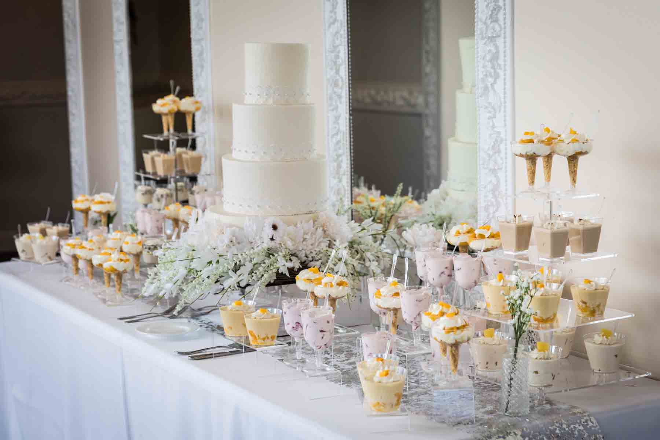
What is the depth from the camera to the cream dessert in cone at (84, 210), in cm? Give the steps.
Edge pixels: (87, 194), (83, 228)
Actual size across the line of sight ~ 18.2 cm
Size in pixels = sqrt((87 - 83)**2 + (228 - 194)**2) = 34 px
Focal length ~ 850 px
Distance = focal length * actual size / size in pixels = 850 * 18.2 / 34 = 455.0 cm
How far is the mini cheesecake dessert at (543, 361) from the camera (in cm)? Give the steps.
Edge pixels: (542, 341), (542, 387)
Actual size across the line of sight ~ 13.3 cm
Size in pixels = 387 - 341 = 46 px
Distance = focal length * actual size / size in pixels = 850 * 13.3 / 46 = 245.8 cm
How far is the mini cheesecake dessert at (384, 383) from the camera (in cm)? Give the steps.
Edge pixels: (382, 359), (382, 414)
Actual size across the line of sight ~ 13.8 cm
Size in pixels = 414 - 359 = 55 px
Distance = focal length * actual size / size in pixels = 850 * 13.8 / 55 = 213.3 cm
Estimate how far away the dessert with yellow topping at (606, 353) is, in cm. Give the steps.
Edge pixels: (603, 328), (603, 373)
Actual size across the line of sight ~ 13.4 cm
Size in pixels = 373 - 328 = 45 px
Distance = focal length * actual size / size in pixels = 850 * 13.4 / 45 = 253.1 cm
